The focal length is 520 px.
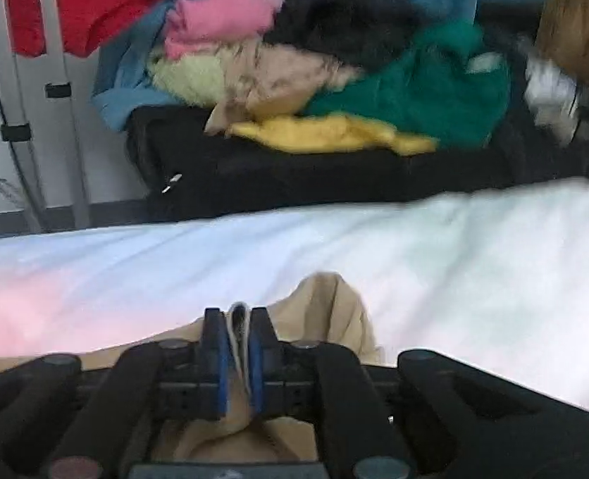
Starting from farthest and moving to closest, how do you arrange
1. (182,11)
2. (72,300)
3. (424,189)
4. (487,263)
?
(182,11), (424,189), (487,263), (72,300)

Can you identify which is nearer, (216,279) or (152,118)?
(216,279)

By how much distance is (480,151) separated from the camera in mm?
845

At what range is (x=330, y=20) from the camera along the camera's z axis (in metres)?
0.999

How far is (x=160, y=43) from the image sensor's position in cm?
101.4

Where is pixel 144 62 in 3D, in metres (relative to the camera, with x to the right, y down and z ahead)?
(-0.313, -0.375, 1.032)

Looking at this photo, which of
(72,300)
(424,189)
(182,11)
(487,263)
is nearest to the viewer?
(72,300)

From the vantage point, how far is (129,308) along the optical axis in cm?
26.5

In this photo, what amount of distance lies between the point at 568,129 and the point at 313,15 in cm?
58.5

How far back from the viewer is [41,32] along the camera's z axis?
842 millimetres

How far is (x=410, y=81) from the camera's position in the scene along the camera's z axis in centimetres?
93.2

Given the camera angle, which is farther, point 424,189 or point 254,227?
point 424,189

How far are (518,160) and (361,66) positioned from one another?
34.9 centimetres

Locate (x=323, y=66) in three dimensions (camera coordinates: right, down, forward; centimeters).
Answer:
(5.9, -32.2, 94.5)

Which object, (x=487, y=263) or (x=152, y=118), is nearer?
(x=487, y=263)

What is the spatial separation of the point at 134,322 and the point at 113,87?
911 millimetres

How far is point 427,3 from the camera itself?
4.280 feet

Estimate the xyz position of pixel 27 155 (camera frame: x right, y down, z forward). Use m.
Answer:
(-0.432, -0.133, 0.766)

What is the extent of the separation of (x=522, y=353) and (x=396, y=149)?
0.628 meters

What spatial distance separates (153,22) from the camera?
101.7 cm

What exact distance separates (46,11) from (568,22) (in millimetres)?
1284

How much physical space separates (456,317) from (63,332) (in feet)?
0.675

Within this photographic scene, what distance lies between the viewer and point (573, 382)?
23.7 cm
